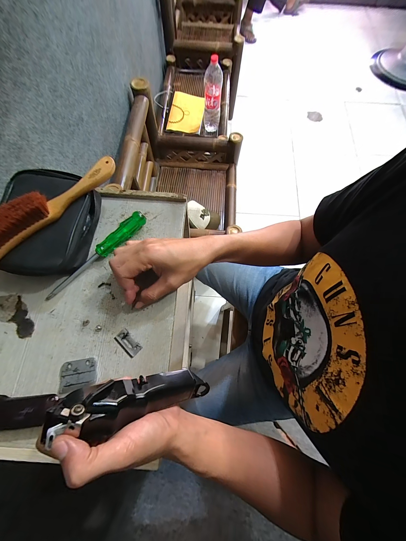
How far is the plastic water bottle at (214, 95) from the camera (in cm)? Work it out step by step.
Edge pixels: (213, 54), (213, 136)
Real size ≈ 44.1 cm
Size in pixels = 136 - 54 = 82 px
Focal length ≈ 200 px
Distance from the camera = focal length * real size / size in pixels = 200 * 44.1 / 82 = 107.6 cm
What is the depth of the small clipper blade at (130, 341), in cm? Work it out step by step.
Edge pixels: (118, 332), (137, 353)
Real size ≈ 4.1 cm
Size in pixels = sqrt((137 - 118)^2 + (353 - 332)^2) = 28 px
Distance from the camera = focal length * real size / size in pixels = 200 * 4.1 / 28 = 29.3 cm
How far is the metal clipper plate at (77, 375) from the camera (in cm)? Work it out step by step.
Edge pixels: (59, 375), (96, 375)
Real size ≈ 5.2 cm
Size in pixels = 96 - 59 = 37 px
Distance from the camera = focal length * real size / size in pixels = 200 * 5.2 / 37 = 28.1 cm
